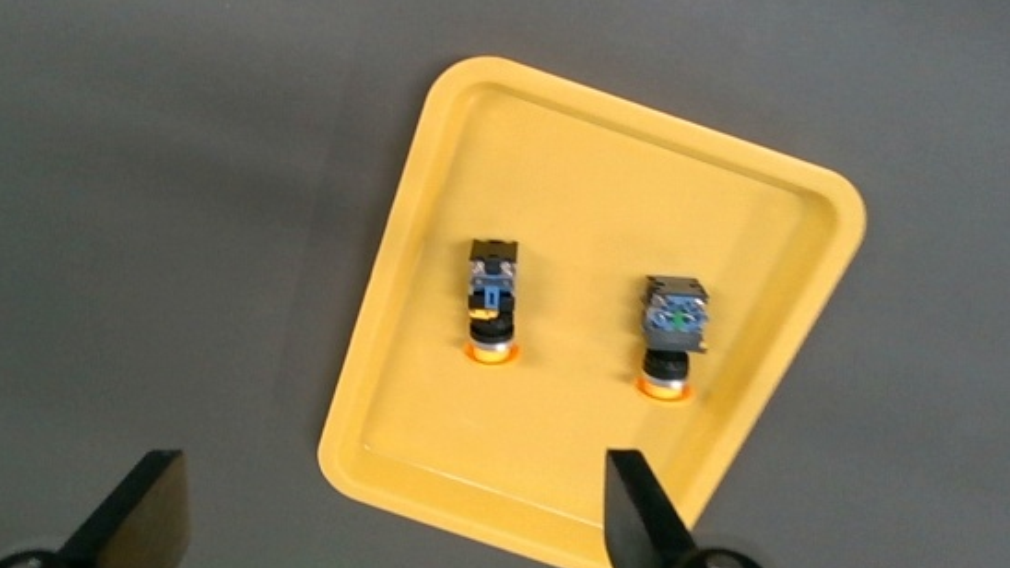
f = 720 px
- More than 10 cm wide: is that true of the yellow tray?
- yes
